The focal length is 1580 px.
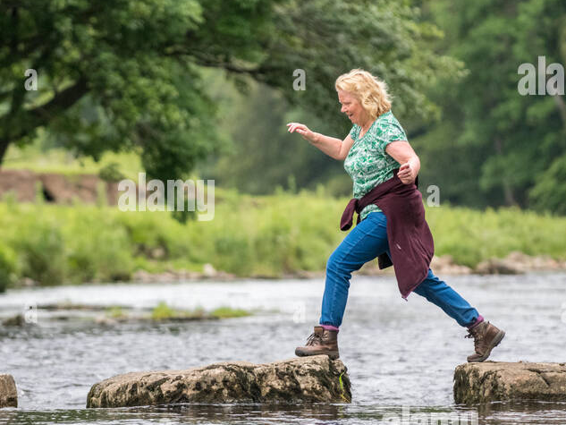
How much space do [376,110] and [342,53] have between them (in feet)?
73.9

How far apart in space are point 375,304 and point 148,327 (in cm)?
883

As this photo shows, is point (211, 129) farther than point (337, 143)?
Yes

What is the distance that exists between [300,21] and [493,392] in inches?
931

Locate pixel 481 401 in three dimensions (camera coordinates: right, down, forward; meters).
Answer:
(1.49, 1.42, 12.02)

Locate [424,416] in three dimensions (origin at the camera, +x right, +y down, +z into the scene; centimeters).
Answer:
(99, 144, 1124)

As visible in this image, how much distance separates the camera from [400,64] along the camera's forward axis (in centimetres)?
3512

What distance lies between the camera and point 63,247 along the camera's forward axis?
138ft

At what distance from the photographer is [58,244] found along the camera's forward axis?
138ft

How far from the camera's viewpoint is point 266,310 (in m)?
28.4

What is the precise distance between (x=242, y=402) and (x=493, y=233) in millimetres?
43498

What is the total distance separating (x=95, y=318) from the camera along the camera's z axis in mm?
24887

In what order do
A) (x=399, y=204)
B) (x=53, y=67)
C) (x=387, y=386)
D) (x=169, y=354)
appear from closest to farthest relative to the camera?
(x=399, y=204), (x=387, y=386), (x=169, y=354), (x=53, y=67)

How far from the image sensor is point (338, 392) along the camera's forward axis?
40.2 ft

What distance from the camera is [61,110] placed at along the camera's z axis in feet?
112

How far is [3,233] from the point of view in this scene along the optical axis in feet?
137

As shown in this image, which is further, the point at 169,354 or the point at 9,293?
the point at 9,293

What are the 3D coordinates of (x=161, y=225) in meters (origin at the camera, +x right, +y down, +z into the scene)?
(-3.70, 0.38, 48.14)

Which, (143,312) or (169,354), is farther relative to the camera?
(143,312)

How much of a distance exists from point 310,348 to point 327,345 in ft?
0.44

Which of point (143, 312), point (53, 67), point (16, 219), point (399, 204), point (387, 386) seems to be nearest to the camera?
point (399, 204)

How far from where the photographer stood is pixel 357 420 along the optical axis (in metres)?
10.9

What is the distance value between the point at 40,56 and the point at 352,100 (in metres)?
21.4
